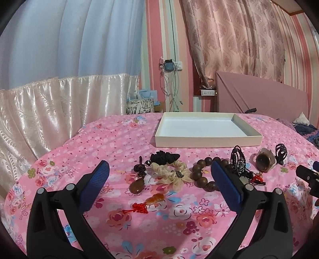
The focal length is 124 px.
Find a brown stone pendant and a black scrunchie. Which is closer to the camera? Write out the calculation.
Brown stone pendant: at (137, 185), depth ≈ 20.1 cm
Black scrunchie: at (164, 157), depth ≈ 25.0 cm
Comparison: 20.1 < 25.0
Answer: brown stone pendant
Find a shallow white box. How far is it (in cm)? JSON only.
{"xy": [207, 139], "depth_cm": 30.2}
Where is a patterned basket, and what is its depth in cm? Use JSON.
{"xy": [140, 106], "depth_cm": 87.9}
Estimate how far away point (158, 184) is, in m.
0.206
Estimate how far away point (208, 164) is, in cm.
24.2
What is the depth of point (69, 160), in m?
0.258
